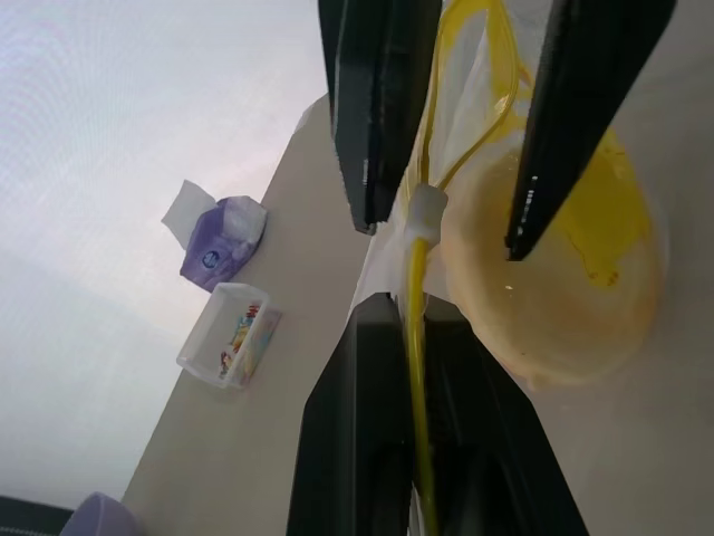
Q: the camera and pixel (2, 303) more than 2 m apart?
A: Nope
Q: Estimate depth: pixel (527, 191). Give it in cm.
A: ~7.9 cm
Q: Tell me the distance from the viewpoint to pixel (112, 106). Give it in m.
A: ~0.757 m
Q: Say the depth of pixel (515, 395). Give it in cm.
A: ~6.5 cm
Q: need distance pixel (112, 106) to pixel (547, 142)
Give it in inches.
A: ~34.0 in
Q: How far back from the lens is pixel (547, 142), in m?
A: ~0.074 m
